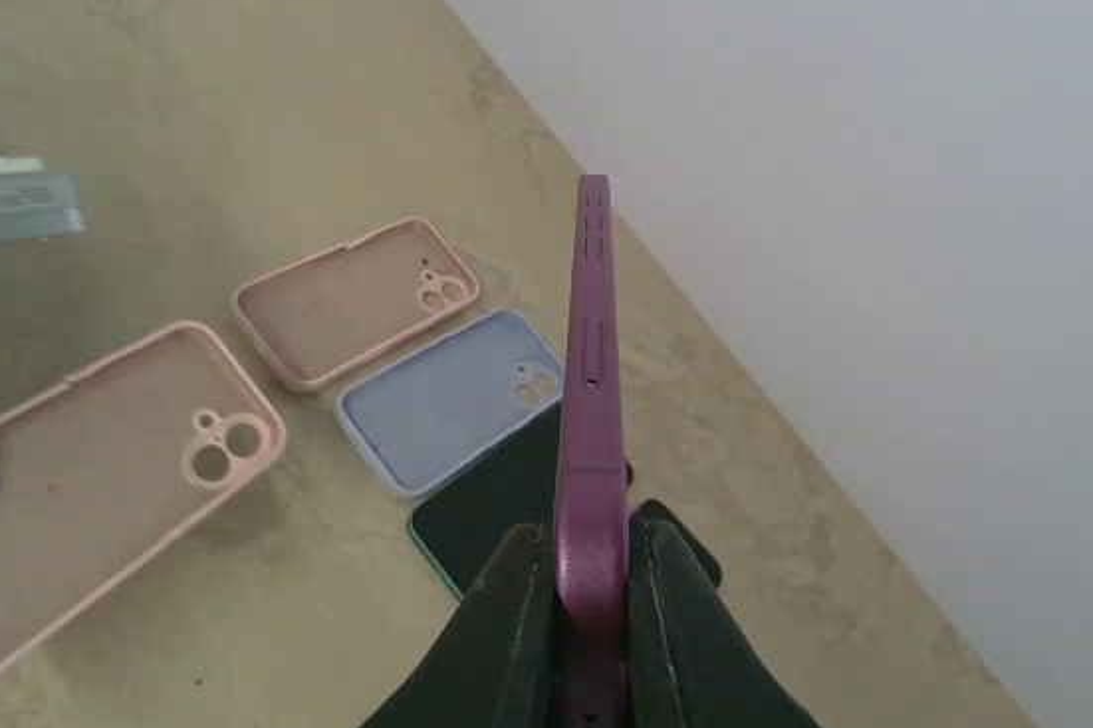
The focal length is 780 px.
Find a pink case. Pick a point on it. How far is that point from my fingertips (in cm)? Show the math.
Where the fingertips would meet: pixel (592, 567), depth ≈ 9.6 cm
Pink case: pixel (114, 461), depth ≈ 31.2 cm
Ahead = object depth - fingertip depth = 31.2 - 9.6 = 21.6 cm
Right of the fingertips ≈ -19.3 cm
Down from the fingertips ≈ 3.3 cm
Total distance = √(ahead² + right² + down²) = √(21.6² + (-19.3)² + 3.3²) = 29.2 cm
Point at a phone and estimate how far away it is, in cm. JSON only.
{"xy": [504, 490], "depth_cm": 45.9}
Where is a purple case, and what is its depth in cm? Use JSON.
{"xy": [590, 528], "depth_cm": 8.4}
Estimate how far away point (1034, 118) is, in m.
0.44
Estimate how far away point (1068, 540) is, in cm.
51.3
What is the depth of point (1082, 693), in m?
0.54
